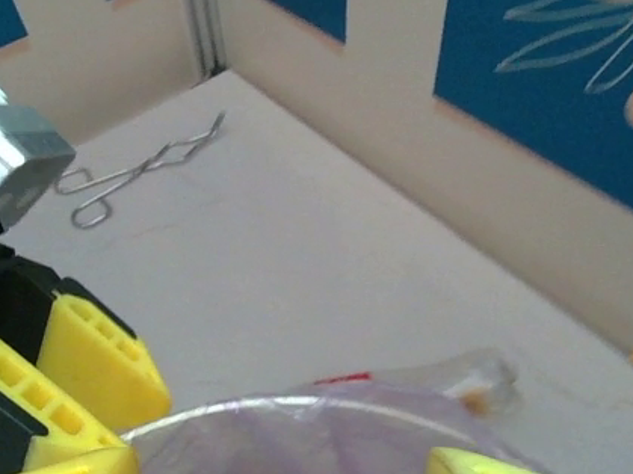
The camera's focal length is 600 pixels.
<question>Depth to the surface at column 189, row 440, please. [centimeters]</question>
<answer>21.0 cm</answer>
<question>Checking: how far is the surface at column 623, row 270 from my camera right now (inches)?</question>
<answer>20.7 in</answer>
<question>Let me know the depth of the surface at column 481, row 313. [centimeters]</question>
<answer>58.2 cm</answer>
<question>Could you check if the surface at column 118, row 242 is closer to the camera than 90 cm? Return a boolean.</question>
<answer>true</answer>
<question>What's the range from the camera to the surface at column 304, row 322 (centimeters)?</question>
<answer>57.7 cm</answer>
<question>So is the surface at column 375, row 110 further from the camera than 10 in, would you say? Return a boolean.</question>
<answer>true</answer>
